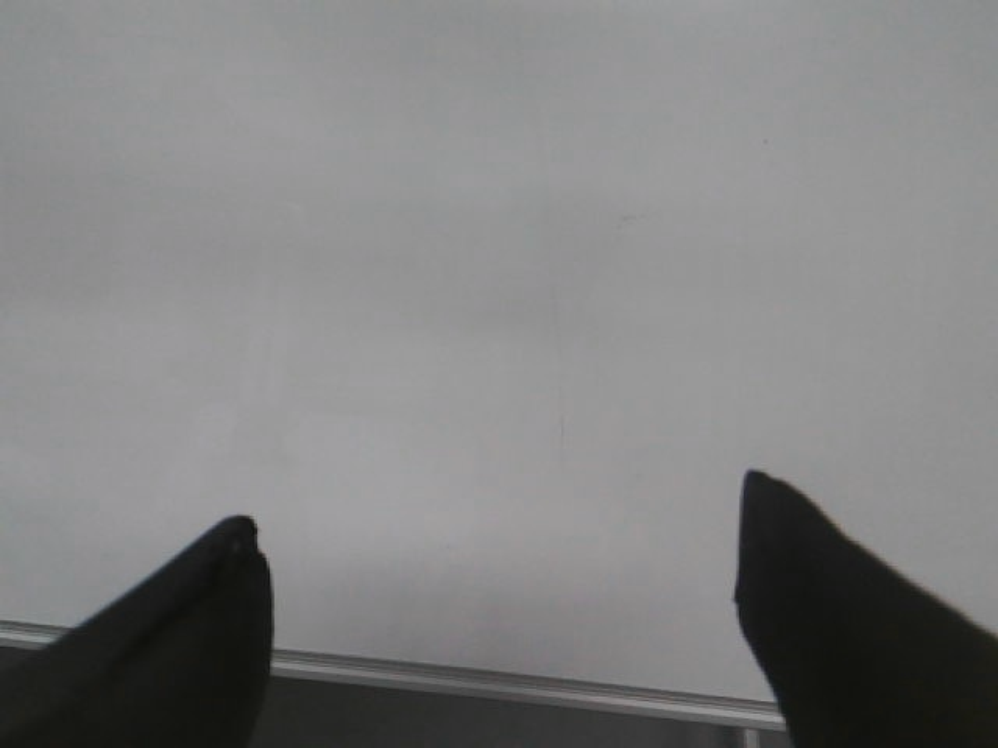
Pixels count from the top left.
| gap fingertips the whiteboard at x=459, y=292 | 207 millimeters |
| pre-approach TCP alignment for the thin metal strip at x=309, y=666 | left: 102 millimeters; down: 224 millimeters |
| forward reach from fingertips to the thin metal strip at x=309, y=666 | 225 millimeters |
